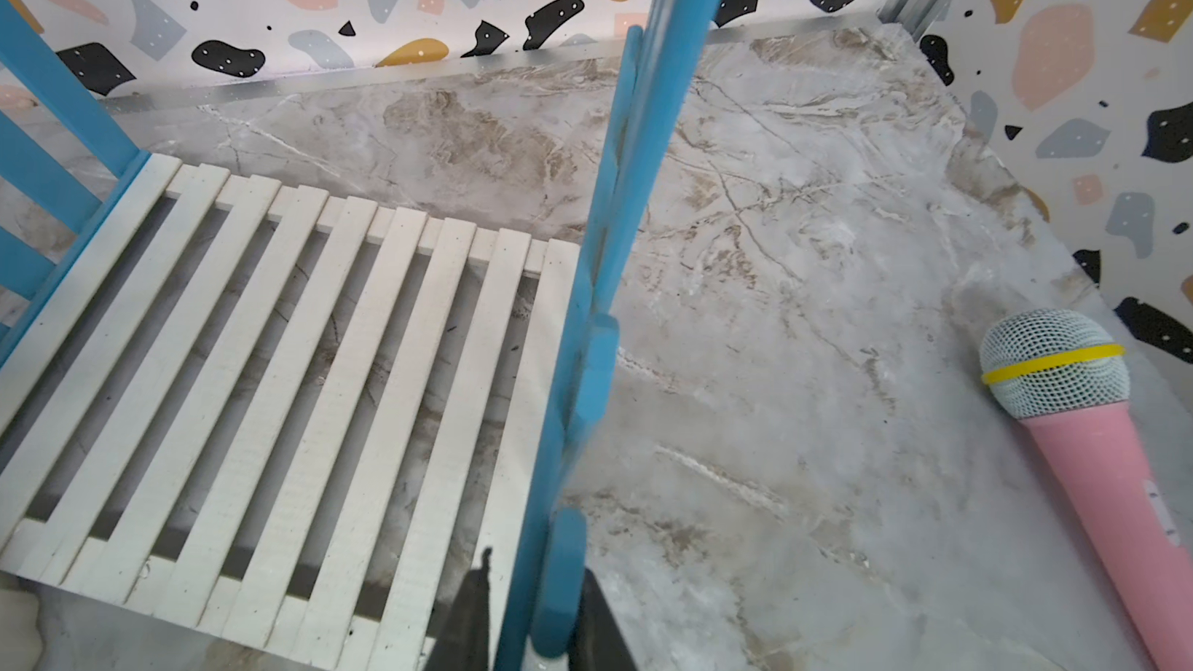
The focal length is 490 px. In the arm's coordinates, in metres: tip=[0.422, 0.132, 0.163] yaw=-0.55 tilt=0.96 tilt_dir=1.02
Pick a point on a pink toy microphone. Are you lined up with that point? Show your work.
Pink toy microphone: pixel (1052, 360)
Spot straight below the gripper: (532, 595)
Gap right in the picture ≈ 0.245 m
Gap up in the picture ≈ 0.094 m
Picture right, in the arm's axes = (cos(yaw), sin(yaw)) = (cos(-0.55), sin(-0.55)) = (0.853, -0.523)
Picture up, in the arm's axes = (-sin(yaw), cos(yaw)) = (0.523, 0.853)
Move = gap right × picture right + gap up × picture up = 0.245 × (0.853, -0.523) + 0.094 × (0.523, 0.853) = (0.258, -0.048) m
Goal = tip + move = (0.422, 0.132) + (0.258, -0.048) = (0.680, 0.084) m
Distance to move = √(0.258² + (-0.048)²) = 0.262 m
Lined up (within 0.02 m)? 0.262 ≥ 0.02, so no
